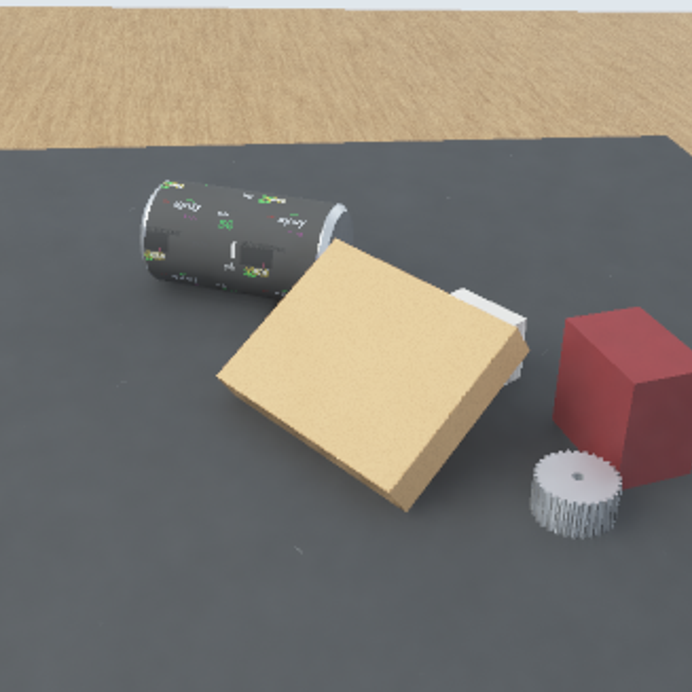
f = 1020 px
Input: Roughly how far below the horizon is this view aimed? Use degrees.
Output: 31
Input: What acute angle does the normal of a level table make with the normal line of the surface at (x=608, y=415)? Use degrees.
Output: 90
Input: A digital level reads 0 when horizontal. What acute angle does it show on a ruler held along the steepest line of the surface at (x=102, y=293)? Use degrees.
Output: 0
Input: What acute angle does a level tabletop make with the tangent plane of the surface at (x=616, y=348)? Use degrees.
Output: 1
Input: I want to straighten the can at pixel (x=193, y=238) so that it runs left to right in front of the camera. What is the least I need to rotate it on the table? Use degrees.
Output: 18
